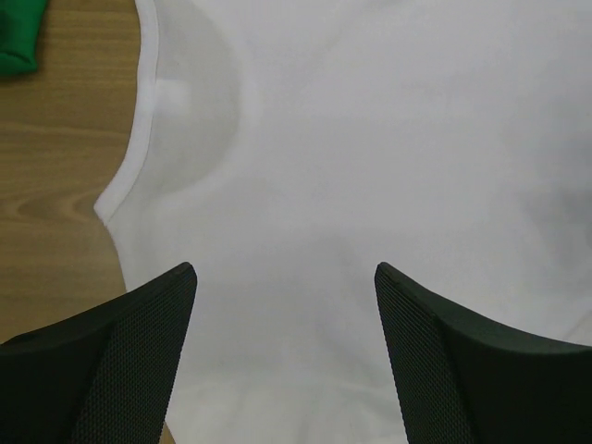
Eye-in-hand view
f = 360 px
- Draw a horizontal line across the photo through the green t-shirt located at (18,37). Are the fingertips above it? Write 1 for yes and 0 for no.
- 0
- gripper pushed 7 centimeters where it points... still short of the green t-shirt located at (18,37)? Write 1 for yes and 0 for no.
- 1
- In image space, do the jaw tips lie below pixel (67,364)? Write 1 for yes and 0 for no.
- 0
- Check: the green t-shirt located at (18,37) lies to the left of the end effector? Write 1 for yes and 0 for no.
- 1
